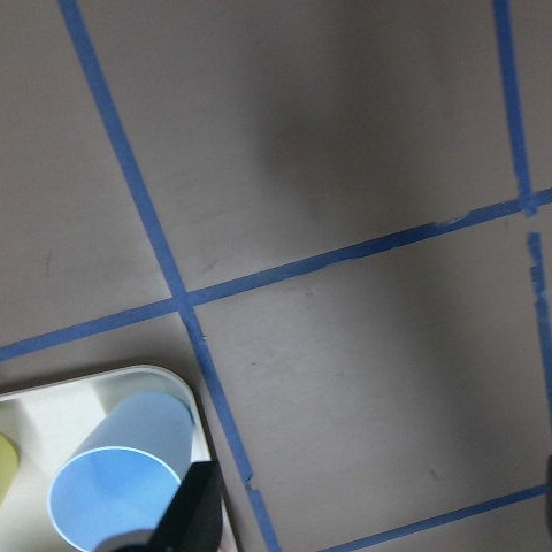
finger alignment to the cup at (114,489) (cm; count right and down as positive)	(-16.1, 10.2)
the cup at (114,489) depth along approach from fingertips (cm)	17.7
